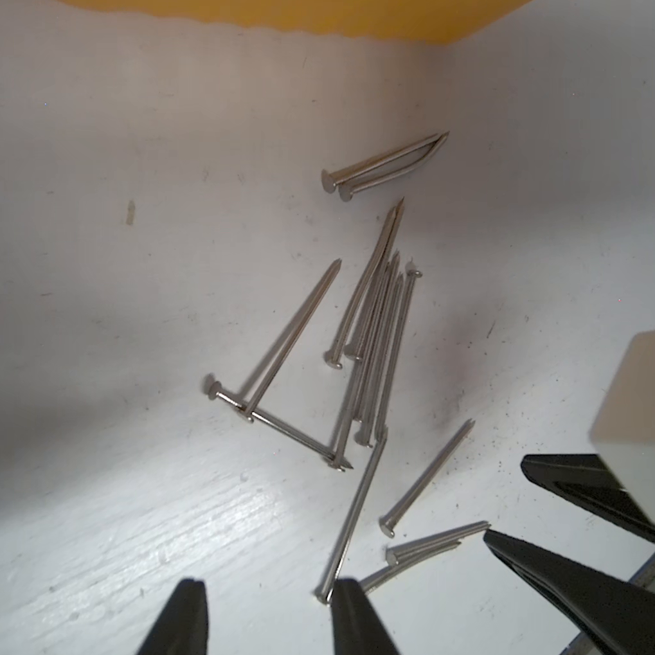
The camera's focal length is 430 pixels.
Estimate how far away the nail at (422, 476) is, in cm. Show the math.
Actual size ≈ 6.0 cm
Edges: (383, 531), (454, 434)
Size in pixels = √((454 − 383)² + (531 − 434)²) = 120 px
Distance = focal length × actual size ÷ size in pixels = 430 × 6.0 ÷ 120 = 21.5 cm
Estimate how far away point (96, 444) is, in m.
0.139
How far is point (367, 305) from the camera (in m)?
0.190
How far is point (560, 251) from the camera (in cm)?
26.0
